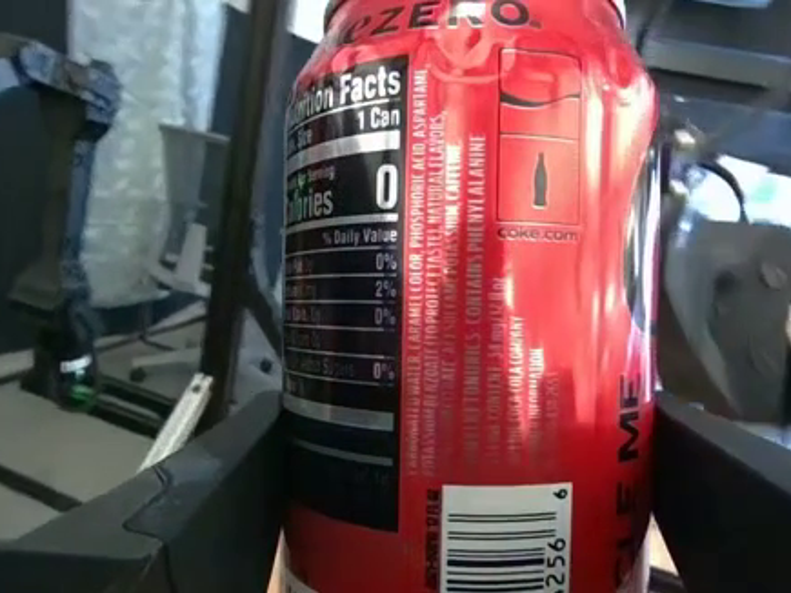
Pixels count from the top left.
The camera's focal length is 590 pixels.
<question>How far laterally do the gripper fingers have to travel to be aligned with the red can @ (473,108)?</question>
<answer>left by 4 millimeters</answer>
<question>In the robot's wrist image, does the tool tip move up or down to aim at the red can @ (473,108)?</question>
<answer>up</answer>
